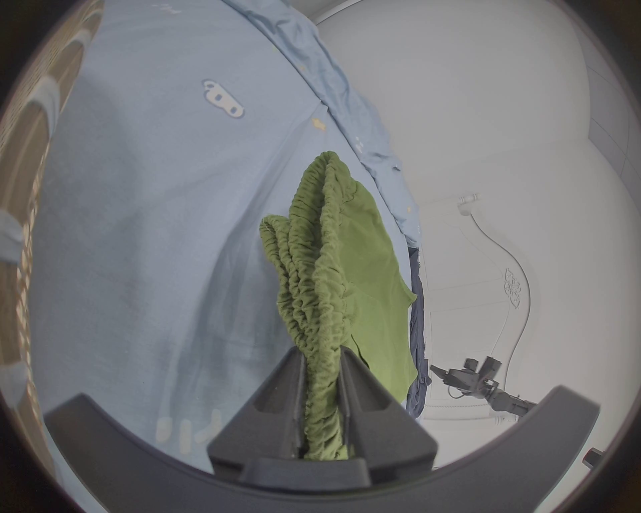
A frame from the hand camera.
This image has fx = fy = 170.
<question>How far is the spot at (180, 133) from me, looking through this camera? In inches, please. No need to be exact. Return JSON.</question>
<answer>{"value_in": 3}</answer>
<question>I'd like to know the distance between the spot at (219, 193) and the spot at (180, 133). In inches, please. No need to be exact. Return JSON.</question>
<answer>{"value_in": 2}</answer>
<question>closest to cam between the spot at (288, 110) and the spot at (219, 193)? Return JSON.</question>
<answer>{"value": "spot at (219, 193)"}</answer>
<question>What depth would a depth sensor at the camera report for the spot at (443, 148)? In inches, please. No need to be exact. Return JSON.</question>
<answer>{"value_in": 46}</answer>
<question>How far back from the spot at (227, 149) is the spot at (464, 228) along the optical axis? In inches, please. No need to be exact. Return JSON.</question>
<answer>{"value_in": 33}</answer>
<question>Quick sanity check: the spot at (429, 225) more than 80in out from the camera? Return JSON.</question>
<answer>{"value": false}</answer>
